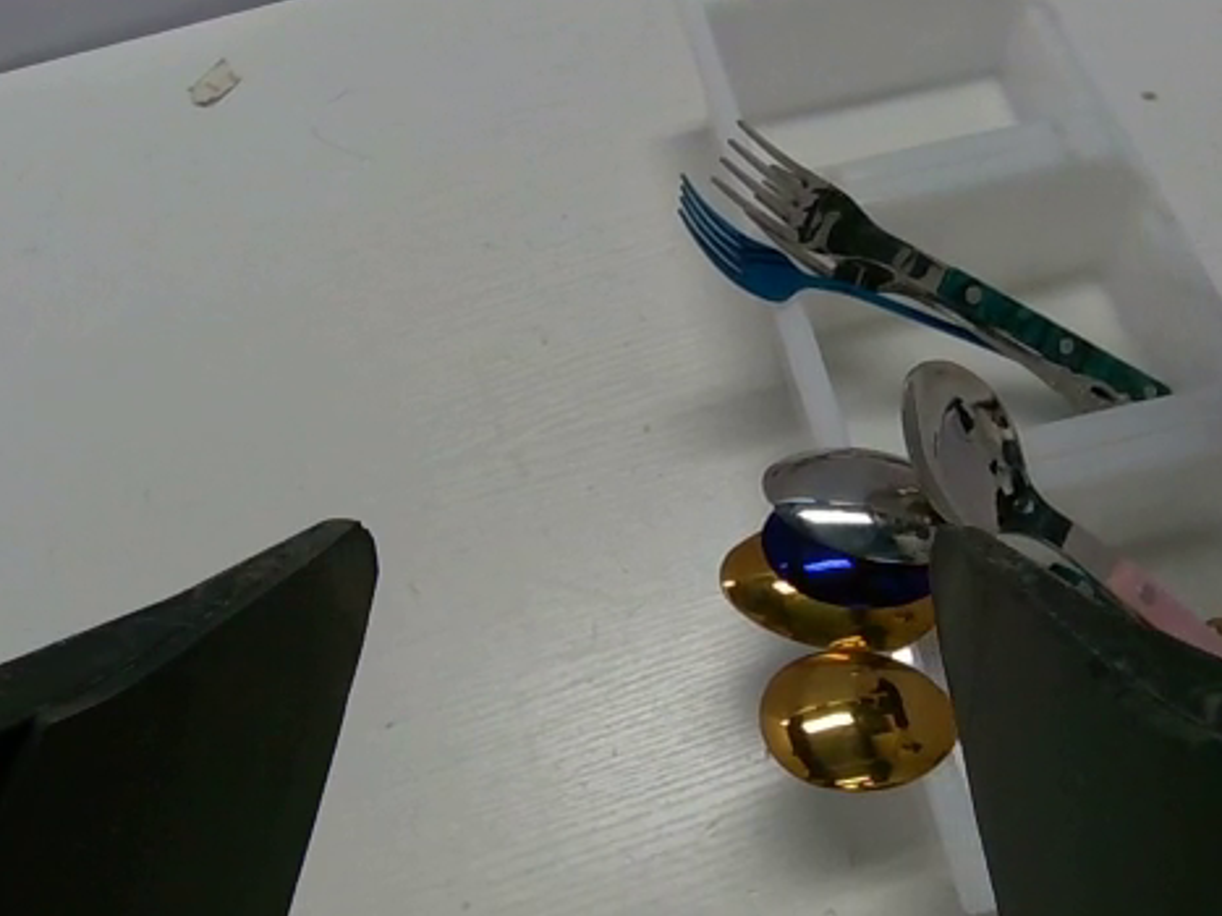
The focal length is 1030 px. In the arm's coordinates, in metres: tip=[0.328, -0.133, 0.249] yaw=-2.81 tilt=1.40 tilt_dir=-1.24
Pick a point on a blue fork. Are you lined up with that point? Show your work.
Blue fork: at (747, 263)
Going straight down, the gripper lands at: (696, 816)
Gap right in the picture: about 0.021 m
Gap up in the picture: about 0.161 m
Picture right, in the arm's axes = (cos(yaw), sin(yaw)) = (cos(-2.81), sin(-2.81)) = (-0.946, -0.326)
Picture up, in the arm's axes = (-sin(yaw), cos(yaw)) = (0.326, -0.946)
Move = gap right * picture right + gap up * picture up = 0.021 * (-0.946, -0.326) + 0.161 * (0.326, -0.946) = (0.033, -0.159) m
Goal = tip + move = (0.328, -0.133) + (0.033, -0.159) = (0.361, -0.292) m
Distance to move = sqrt(0.033^2 + (-0.159)^2) = 0.162 m
Lined up (within 0.02 m)? 0.162 >= 0.02, so no
